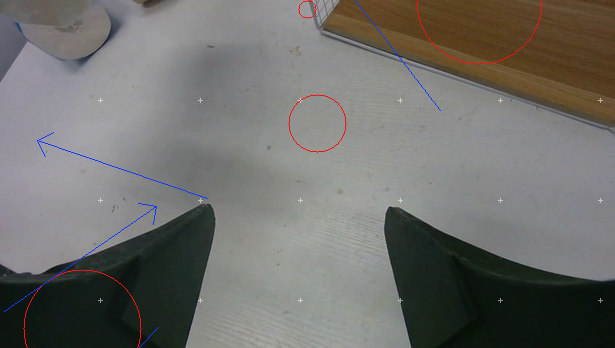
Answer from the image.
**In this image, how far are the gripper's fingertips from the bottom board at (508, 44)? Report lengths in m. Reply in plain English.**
I'd put it at 0.279m.

